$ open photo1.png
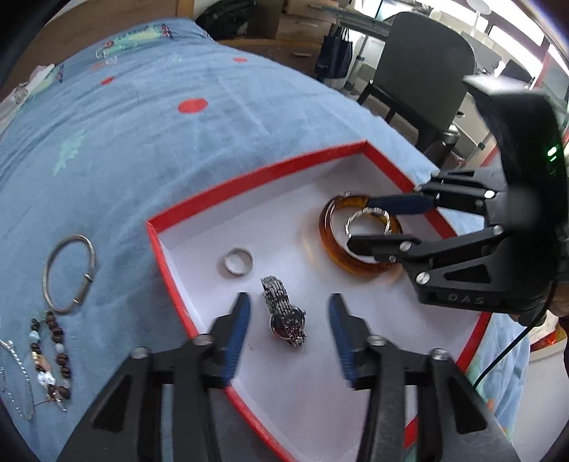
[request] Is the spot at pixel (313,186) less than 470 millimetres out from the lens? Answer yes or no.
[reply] Yes.
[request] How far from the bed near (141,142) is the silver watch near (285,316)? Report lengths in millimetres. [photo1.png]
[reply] About 240 millimetres.
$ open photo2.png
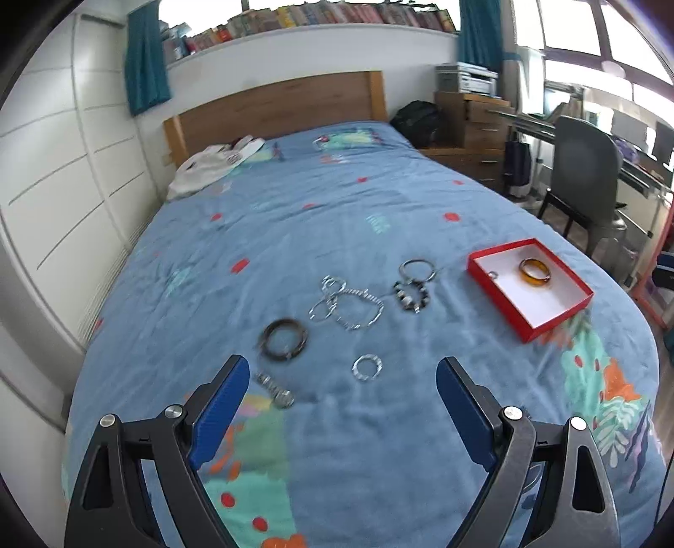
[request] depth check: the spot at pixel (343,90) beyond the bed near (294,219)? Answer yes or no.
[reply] Yes.
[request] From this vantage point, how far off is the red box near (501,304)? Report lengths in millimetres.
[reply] About 382 millimetres.
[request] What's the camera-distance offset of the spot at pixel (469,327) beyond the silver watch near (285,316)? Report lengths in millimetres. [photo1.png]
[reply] About 22 millimetres.
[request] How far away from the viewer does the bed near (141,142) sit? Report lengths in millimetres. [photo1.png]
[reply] About 191 millimetres.
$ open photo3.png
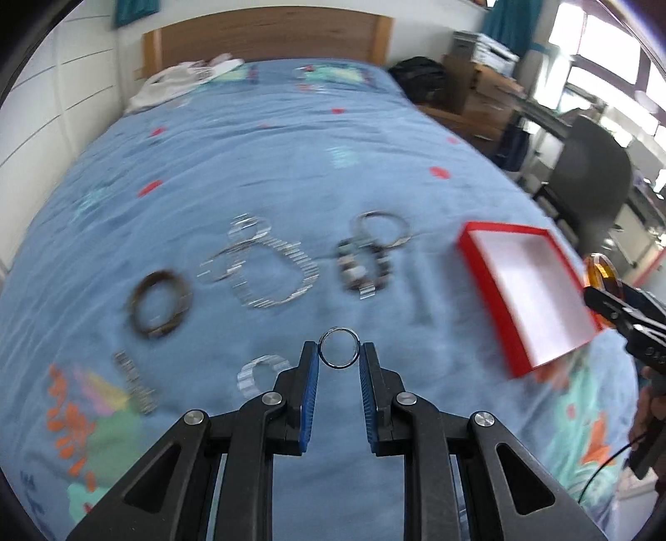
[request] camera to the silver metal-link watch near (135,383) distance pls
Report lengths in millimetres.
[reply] About 173 millimetres.
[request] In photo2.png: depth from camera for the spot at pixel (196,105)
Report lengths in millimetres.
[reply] About 1251 millimetres.
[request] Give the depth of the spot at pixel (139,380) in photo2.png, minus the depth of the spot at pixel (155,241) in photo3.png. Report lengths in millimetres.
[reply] 95 millimetres.
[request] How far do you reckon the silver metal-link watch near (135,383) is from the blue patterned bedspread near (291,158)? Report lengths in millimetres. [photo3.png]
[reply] About 411 millimetres.
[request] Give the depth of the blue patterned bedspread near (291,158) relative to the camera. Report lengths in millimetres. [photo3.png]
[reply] About 411 millimetres.
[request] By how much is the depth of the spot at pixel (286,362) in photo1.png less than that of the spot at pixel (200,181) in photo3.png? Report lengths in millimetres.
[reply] 223 millimetres.
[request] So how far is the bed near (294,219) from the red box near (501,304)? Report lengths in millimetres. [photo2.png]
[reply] About 564 millimetres.
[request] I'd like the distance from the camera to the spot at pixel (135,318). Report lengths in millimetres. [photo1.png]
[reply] About 111 millimetres.
